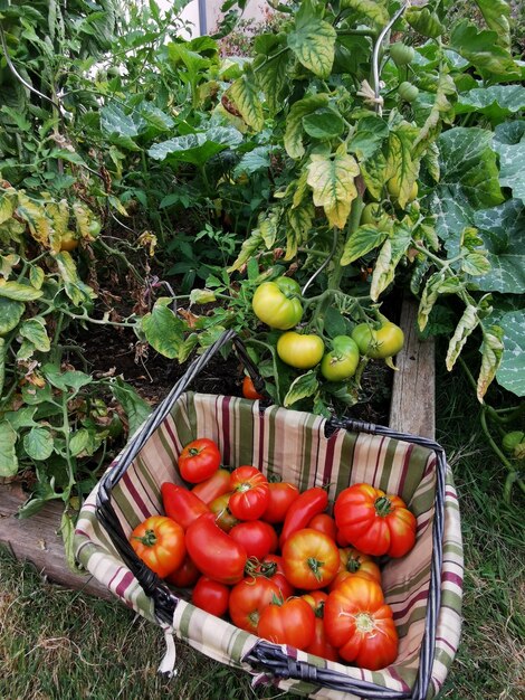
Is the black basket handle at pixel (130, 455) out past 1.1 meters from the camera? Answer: No.
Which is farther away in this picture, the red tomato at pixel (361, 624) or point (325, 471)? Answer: It would be point (325, 471).
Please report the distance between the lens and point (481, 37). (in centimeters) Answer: 77.0 centimeters.
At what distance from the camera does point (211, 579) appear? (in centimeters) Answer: 84.9 centimeters.
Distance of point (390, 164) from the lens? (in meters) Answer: It's about 0.809 meters away.
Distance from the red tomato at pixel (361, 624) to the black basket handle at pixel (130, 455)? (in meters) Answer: approx 0.300 meters
